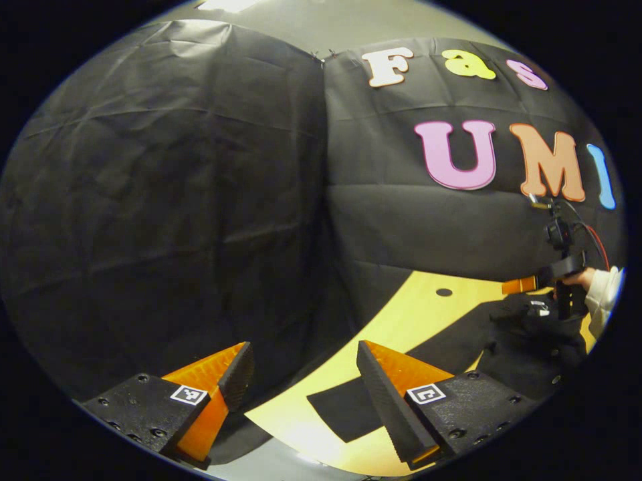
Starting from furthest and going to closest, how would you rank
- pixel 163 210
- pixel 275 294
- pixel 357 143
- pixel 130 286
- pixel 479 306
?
pixel 357 143
pixel 275 294
pixel 479 306
pixel 163 210
pixel 130 286

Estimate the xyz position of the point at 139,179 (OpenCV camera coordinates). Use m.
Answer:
(-0.357, -0.141, 0.288)

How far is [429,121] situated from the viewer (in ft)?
2.084

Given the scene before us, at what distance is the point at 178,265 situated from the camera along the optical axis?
378mm

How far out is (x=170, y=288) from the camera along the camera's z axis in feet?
1.172

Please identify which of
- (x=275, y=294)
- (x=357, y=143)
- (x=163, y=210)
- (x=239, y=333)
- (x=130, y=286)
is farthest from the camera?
(x=357, y=143)

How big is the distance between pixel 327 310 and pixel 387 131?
95.2cm

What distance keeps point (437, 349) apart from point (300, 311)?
535mm

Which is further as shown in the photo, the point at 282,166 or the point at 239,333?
the point at 282,166

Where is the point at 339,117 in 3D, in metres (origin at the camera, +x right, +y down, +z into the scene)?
(0.103, -0.696, 0.894)

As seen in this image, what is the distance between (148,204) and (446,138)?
37.32 inches

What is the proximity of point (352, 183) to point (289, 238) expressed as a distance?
42.7 centimetres

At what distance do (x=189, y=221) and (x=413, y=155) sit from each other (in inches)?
31.61

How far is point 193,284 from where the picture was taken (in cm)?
40.8

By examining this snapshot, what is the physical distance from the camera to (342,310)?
1022mm

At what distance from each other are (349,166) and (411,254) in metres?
0.515

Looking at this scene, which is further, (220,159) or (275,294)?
(275,294)

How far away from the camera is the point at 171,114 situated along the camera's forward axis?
31.2 centimetres

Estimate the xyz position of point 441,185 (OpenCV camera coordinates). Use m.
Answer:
(0.450, -0.231, 0.670)

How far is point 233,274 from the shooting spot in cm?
50.6

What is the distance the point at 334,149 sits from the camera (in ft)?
3.088

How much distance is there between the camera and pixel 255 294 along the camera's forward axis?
56.5 centimetres

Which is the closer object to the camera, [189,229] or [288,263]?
[189,229]
